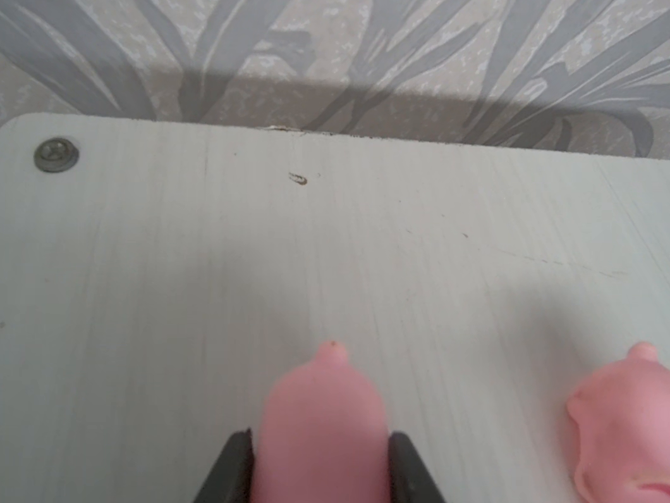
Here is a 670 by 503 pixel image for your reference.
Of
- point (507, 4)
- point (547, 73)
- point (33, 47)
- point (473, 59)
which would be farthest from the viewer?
point (547, 73)

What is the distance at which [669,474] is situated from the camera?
10.1cm

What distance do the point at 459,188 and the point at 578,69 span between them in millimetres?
326

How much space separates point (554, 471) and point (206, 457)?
0.303ft

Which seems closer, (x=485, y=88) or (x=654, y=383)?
(x=654, y=383)

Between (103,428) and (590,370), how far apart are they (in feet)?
0.459

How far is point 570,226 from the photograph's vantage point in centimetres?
17.0

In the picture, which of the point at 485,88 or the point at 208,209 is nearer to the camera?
the point at 208,209

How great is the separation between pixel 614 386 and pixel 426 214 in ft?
0.239

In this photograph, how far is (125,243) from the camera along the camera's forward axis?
124 millimetres

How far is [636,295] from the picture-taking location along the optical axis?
6.30 inches

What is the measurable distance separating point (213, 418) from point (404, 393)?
51mm

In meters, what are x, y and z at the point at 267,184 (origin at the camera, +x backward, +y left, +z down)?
(-0.146, 0.024, -0.022)

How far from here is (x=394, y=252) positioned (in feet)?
0.475

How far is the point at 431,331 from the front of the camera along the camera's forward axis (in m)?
0.133

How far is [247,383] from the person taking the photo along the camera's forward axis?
0.113 meters

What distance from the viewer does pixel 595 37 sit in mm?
369

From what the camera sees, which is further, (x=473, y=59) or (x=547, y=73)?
(x=547, y=73)

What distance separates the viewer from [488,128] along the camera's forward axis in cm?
44.6

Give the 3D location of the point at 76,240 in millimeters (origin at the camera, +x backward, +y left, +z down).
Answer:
(-121, 74, -3)

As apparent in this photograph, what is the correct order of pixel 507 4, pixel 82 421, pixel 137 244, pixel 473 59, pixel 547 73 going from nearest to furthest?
pixel 82 421 → pixel 137 244 → pixel 507 4 → pixel 473 59 → pixel 547 73

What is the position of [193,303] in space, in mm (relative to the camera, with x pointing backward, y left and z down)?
(-120, 40, 13)

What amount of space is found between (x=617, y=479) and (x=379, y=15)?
1.008 ft
